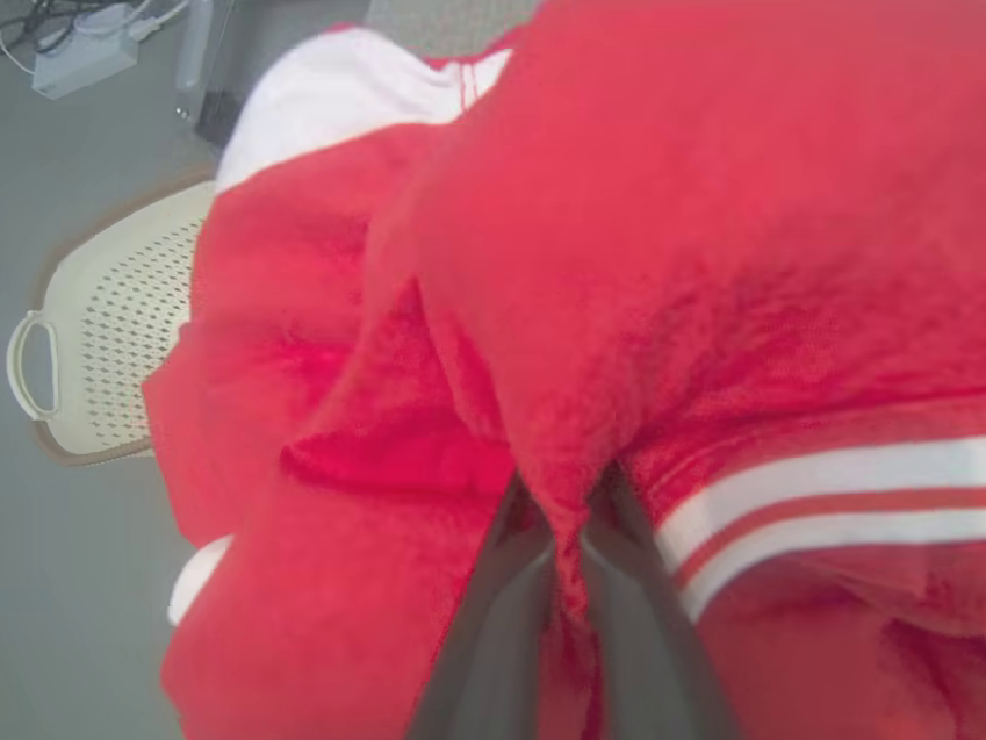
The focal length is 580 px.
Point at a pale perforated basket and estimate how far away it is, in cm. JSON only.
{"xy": [110, 307], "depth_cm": 59.2}
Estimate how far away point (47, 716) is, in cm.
58.2
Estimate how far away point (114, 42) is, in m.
0.75
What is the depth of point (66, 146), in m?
0.76
